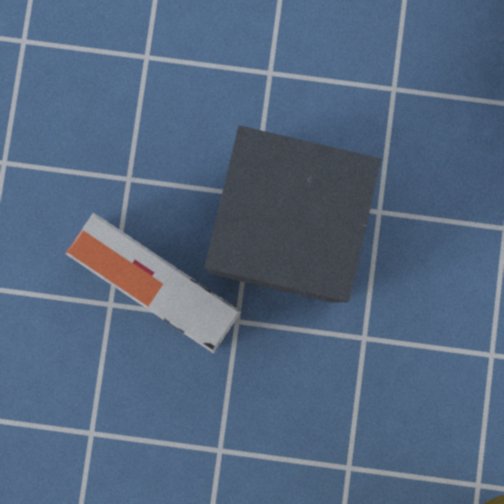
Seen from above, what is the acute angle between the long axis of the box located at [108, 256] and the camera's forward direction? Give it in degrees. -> 57 degrees
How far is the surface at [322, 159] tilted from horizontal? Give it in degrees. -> 0 degrees
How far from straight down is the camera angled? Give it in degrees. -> 4 degrees
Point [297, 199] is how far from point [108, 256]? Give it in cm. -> 7cm
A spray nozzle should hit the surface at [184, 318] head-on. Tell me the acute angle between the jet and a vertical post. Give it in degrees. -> 0 degrees
